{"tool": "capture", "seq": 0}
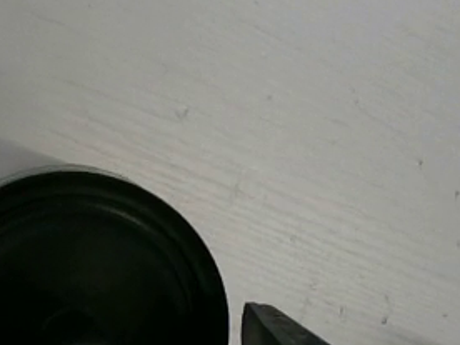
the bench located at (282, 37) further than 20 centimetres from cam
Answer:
yes
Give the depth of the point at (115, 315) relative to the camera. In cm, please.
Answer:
Maybe 11.3 centimetres.
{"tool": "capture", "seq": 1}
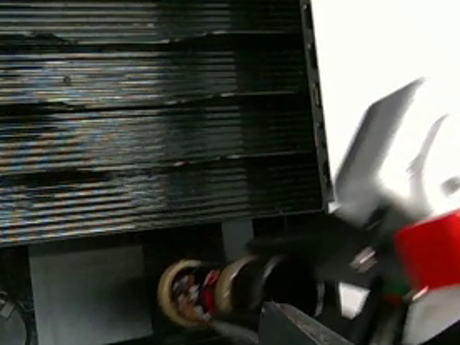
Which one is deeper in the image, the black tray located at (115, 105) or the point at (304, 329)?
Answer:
The more distant is the black tray located at (115, 105).
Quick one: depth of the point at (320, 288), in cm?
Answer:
32.8 centimetres or so.
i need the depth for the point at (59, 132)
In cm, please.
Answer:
Approximately 42.2 centimetres.
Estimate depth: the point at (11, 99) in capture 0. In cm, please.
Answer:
Around 21.6 centimetres.
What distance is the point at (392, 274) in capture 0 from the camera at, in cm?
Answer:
Estimated at 25.9 centimetres.
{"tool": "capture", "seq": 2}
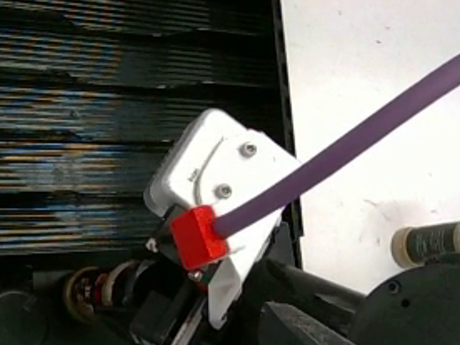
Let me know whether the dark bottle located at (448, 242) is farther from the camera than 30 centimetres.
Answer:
yes
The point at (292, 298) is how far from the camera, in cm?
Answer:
Somewhere near 28.9 centimetres.
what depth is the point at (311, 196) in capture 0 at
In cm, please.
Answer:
Close to 24.8 centimetres.
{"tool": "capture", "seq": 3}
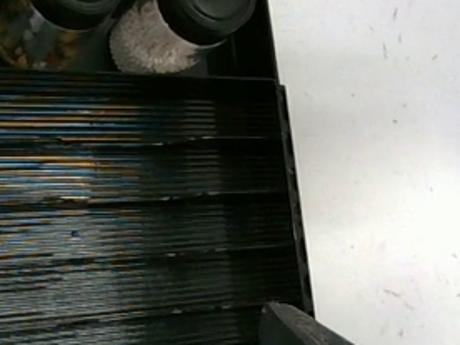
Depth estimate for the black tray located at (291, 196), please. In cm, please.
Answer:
The black tray located at (291, 196) sits about 51.0 centimetres away.
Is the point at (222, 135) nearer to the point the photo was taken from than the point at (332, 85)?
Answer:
yes
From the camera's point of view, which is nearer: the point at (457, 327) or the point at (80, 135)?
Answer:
Pretty sure it's the point at (80, 135).
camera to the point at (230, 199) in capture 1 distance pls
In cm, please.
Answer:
It's roughly 47.5 centimetres from the lens.
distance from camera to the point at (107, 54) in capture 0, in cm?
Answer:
The camera is 22.6 centimetres from the point at (107, 54) in capture 0.
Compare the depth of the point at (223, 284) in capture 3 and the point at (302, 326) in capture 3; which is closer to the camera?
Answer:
That's the point at (302, 326) in capture 3.
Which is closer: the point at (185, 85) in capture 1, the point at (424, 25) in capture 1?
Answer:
The point at (185, 85) in capture 1 is nearer the lens.
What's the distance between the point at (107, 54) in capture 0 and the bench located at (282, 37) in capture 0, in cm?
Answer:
~6.3 centimetres
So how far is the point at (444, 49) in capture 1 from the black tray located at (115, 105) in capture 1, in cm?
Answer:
31.0 centimetres
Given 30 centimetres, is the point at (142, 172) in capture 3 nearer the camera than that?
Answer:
no
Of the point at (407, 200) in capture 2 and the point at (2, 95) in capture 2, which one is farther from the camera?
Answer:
The point at (407, 200) in capture 2 lies farther out.
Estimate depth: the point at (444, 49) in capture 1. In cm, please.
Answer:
Approximately 61.0 centimetres.
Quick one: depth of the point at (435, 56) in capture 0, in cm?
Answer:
The camera is 26.2 centimetres from the point at (435, 56) in capture 0.
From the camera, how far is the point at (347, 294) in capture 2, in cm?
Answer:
Depth: 29.0 centimetres.
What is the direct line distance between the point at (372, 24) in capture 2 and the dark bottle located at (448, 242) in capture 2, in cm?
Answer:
The distance is about 22.8 centimetres.
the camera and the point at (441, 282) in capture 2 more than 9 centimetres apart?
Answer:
yes
